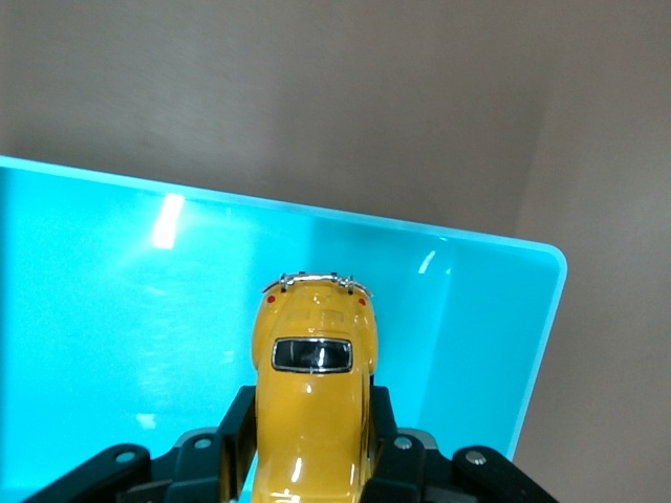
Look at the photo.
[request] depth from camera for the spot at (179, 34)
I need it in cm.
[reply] 23.8 centimeters
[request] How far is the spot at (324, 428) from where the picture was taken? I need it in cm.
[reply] 12.8 centimeters
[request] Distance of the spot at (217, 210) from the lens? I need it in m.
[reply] 0.260 meters
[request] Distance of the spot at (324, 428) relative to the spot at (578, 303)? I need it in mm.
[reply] 278 millimeters
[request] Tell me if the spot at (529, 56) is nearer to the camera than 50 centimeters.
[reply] yes
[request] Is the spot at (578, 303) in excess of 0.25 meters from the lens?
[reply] yes
